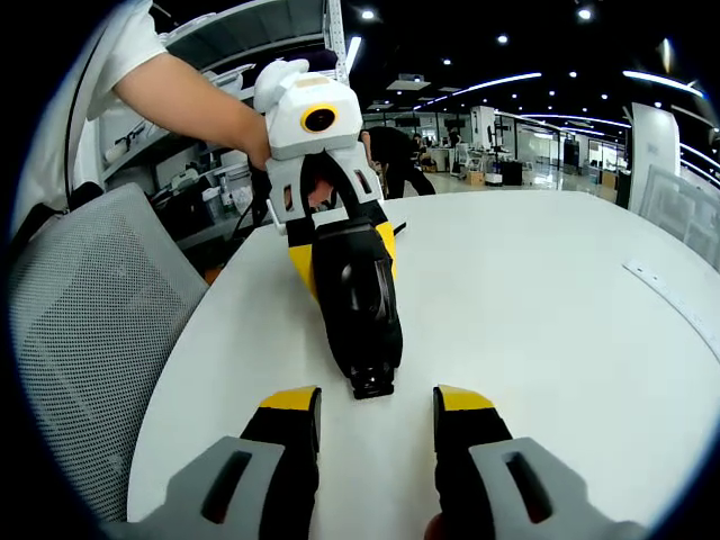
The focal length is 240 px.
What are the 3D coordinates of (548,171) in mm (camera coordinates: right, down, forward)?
(3955, -2324, 3804)

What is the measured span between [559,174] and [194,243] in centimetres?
610.7

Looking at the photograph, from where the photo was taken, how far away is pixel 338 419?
0.120 metres

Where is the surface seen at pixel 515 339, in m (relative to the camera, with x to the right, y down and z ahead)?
(0.109, 0.047, 0.150)

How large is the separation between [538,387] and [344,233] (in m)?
0.156

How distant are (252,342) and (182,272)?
0.179m

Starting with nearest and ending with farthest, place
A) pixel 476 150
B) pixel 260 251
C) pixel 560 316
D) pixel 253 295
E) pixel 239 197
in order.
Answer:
pixel 560 316
pixel 253 295
pixel 260 251
pixel 239 197
pixel 476 150

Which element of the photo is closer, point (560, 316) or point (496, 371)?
point (496, 371)

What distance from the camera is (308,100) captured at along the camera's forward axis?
128 millimetres

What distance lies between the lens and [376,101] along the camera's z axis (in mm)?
4665

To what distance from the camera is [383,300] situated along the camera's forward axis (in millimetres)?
123

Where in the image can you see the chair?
(90, 338)

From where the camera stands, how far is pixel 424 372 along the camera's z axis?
0.465 ft

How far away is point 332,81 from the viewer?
13.1 centimetres

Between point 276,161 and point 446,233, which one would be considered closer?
point 276,161

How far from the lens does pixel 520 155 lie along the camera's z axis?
4.280 m

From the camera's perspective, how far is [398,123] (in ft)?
16.064

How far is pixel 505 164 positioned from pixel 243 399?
15.986 ft
